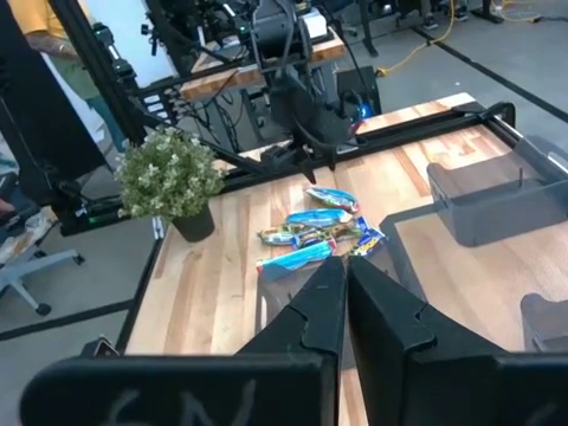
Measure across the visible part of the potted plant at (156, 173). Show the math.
Physical size ≈ 17.0 cm
Edges: (118, 157), (211, 196)
Size in the image = √((211 − 118)² + (196 − 157)²) = 101 px
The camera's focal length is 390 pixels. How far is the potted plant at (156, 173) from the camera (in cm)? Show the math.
Depth = focal length × physical size ÷ size in the image = 390 × 17.0 ÷ 101 = 65.6 cm
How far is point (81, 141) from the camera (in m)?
3.205
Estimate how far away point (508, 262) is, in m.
0.535
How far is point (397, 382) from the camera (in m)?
0.066
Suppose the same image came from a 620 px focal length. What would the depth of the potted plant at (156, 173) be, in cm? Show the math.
Depth = focal length × physical size ÷ size in the image = 620 × 17.0 ÷ 101 = 104.4 cm
